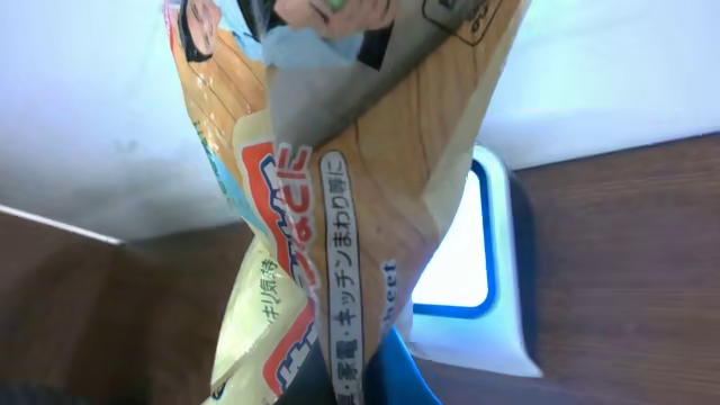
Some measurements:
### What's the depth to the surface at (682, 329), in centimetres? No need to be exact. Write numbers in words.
Eighteen centimetres

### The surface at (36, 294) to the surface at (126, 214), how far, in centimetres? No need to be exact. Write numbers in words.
Eighteen centimetres

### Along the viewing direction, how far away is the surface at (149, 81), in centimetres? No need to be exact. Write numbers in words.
Twenty-five centimetres

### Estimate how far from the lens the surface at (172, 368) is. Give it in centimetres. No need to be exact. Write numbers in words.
Forty-seven centimetres

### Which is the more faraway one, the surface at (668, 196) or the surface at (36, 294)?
The surface at (36, 294)

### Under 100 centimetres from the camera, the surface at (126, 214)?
Yes

